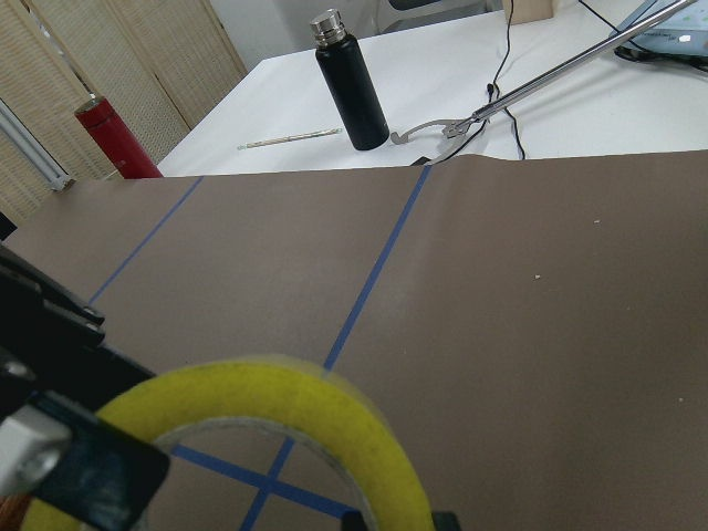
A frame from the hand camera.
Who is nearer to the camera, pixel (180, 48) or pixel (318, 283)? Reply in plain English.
Pixel (180, 48) and pixel (318, 283) differ in depth, and the closer of them is pixel (318, 283).
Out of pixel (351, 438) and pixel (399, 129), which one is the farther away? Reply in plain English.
Measured from the camera, the farther of pixel (351, 438) and pixel (399, 129) is pixel (399, 129).
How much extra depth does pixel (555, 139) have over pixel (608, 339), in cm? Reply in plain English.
The depth offset of pixel (555, 139) relative to pixel (608, 339) is 35.4 cm.
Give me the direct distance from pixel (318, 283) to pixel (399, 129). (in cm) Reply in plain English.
Taking depth into account, pixel (318, 283) and pixel (399, 129) are 47.4 cm apart.
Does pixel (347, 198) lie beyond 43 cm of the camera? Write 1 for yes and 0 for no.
1
